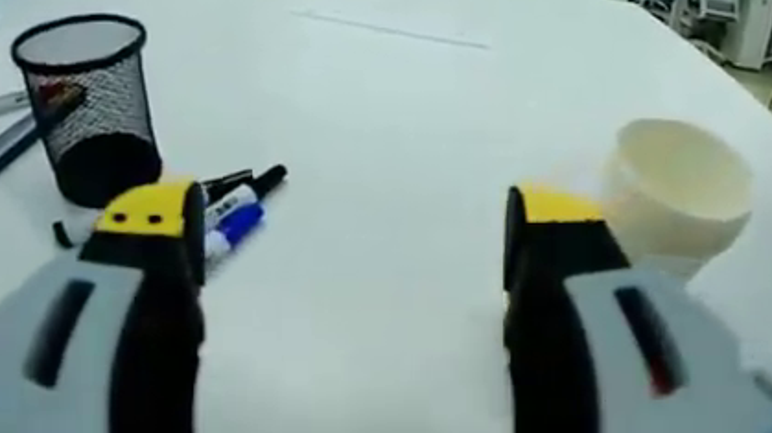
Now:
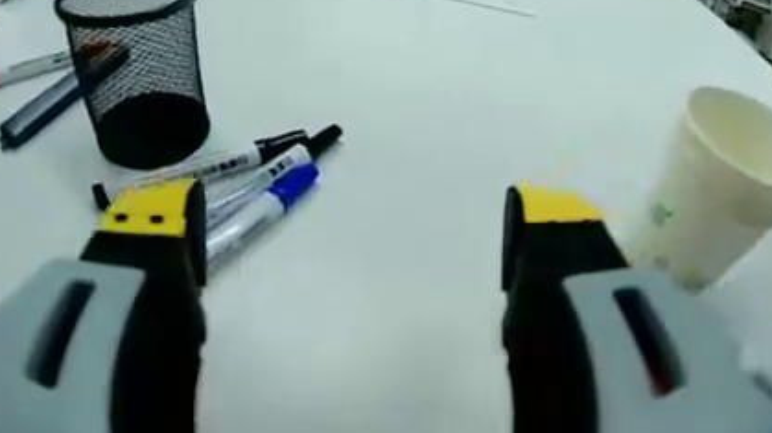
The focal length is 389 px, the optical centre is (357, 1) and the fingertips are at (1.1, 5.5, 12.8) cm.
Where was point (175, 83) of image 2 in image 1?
[127, 126]
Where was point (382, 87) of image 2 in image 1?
[331, 124]
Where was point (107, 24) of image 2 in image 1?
[59, 71]
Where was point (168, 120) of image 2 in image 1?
[121, 162]
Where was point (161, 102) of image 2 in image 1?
[114, 143]
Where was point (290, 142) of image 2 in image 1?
[236, 182]
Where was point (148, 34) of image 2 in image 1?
[100, 77]
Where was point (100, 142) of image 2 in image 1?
[59, 182]
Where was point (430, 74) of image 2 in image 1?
[379, 110]
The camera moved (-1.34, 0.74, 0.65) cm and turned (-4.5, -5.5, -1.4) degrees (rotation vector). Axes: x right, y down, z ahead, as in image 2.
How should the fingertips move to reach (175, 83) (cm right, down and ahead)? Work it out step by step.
In image 1: (127, 126)
Lens distortion: too large to triangulate
Depth by eye: about 19.2 cm
Right of the camera: about -9.9 cm
Down from the camera: about 4.5 cm
Offset = (right, down, depth) - fingertips = (-9.9, 4.5, 19.2) - (1.1, 5.5, 12.8) = (-11.0, -1.0, 6.4) cm
Is that point where the fingertips would close? no
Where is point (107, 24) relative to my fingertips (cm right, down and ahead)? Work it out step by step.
In image 1: (59, 71)
Lens distortion: too large to triangulate
Depth by eye: about 15.5 cm
Right of the camera: about -11.7 cm
Down from the camera: about 1.1 cm
Offset = (right, down, depth) - fingertips = (-11.7, 1.1, 15.5) - (1.1, 5.5, 12.8) = (-12.8, -4.4, 2.7) cm
Is that point where the fingertips would close? no
